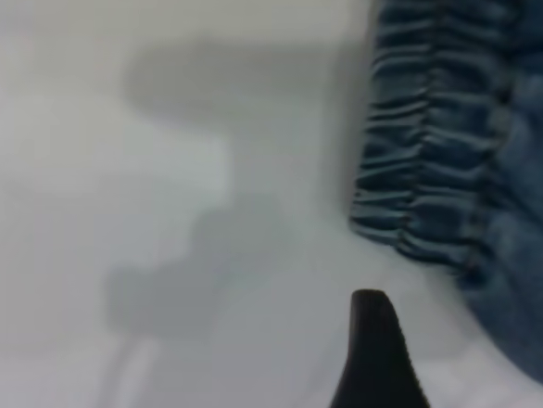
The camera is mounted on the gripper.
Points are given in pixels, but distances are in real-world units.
Compute the norm of the vector from point (321, 297) to point (336, 32).
approximately 96 mm

Determine whether point (162, 361) is positioned at a distance of less than 400 mm from the camera. Reply YES or NO.
YES

Please determine how far apart point (101, 369) and point (259, 31) are.
approximately 134 mm

Find the real distance, not the image one, between point (30, 239) and point (162, 361).
approximately 64 mm

How far away does point (55, 102) sit from the point where this was shot?
approximately 192 mm

Say whether point (30, 239) is located less than 100 mm from the camera that shot this. Reply YES or NO.
NO

